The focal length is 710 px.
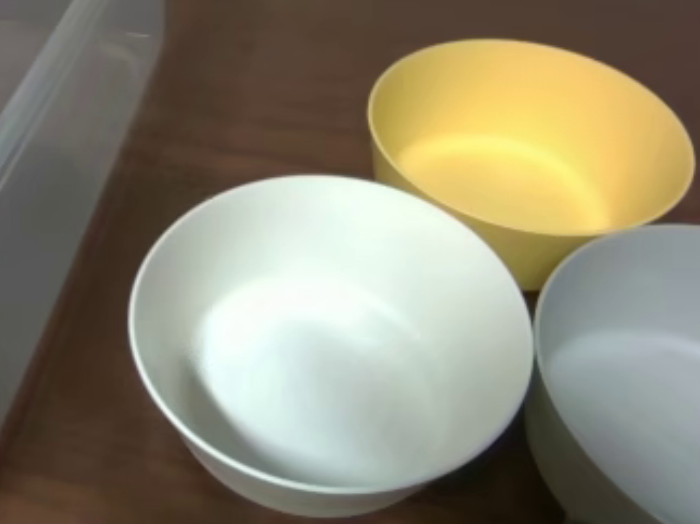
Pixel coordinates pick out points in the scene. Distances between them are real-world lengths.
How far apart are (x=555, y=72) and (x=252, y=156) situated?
0.134 meters

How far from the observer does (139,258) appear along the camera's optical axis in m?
0.276

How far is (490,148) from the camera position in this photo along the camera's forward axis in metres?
0.345

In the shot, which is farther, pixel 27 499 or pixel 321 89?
pixel 321 89

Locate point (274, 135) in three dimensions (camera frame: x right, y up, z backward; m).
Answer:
(-0.037, 0.060, -0.338)

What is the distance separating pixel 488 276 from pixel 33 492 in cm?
16.0

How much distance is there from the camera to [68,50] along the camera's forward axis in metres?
0.214

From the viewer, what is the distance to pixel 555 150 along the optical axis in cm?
34.0

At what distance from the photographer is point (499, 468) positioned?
235mm

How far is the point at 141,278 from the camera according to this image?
8.18 inches

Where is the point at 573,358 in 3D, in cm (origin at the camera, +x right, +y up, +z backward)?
(7.7, -3.5, -26.9)

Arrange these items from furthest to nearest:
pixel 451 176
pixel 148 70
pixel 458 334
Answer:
pixel 148 70 → pixel 451 176 → pixel 458 334

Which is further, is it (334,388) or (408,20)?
(408,20)

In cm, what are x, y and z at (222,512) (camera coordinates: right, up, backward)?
(-4.0, -7.8, -21.2)

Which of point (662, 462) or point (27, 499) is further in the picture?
point (662, 462)

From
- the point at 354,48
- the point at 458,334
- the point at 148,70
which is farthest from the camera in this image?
the point at 354,48

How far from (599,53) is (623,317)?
0.612 feet

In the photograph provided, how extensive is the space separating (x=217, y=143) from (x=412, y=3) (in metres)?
0.167

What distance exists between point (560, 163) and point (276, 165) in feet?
0.412

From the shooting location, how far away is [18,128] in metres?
0.186

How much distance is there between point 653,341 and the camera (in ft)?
0.914

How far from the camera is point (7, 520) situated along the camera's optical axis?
19.8cm

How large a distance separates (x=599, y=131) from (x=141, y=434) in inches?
8.92
